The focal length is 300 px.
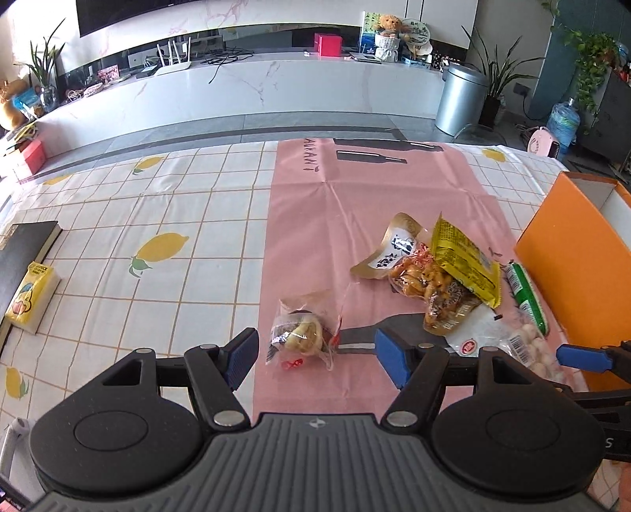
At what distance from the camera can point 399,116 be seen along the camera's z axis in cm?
151.4

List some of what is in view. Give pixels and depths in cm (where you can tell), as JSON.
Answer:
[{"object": "small clear pastry packet", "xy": [302, 335]}, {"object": "pink mat", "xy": [308, 221], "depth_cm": 29.8}, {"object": "yellow tissue pack", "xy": [32, 297]}, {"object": "black book", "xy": [24, 252]}, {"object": "metal bin", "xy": [460, 99], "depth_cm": 125.9}, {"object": "tablecloth", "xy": [158, 221], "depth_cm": 29.3}]

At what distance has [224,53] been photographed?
1311 millimetres

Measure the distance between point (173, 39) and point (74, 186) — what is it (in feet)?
4.77

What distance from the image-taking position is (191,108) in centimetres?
130.9

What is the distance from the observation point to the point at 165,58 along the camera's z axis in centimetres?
119.9

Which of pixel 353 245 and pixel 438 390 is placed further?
pixel 353 245

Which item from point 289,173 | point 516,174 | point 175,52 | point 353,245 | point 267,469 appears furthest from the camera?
point 175,52

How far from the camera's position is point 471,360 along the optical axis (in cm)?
8.8

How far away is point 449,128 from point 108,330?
68.79 inches

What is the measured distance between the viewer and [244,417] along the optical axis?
6.1cm

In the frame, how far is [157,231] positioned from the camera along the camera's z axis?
28.3cm

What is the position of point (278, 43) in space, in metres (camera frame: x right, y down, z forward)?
(-0.216, -1.293, 1.351)

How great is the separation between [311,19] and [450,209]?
5.231ft

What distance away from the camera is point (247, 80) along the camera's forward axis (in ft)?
4.15

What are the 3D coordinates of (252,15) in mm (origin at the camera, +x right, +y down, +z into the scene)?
(-344, -1367, 1156)

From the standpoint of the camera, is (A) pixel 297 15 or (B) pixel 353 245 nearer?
(B) pixel 353 245

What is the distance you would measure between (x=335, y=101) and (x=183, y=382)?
5.374 ft
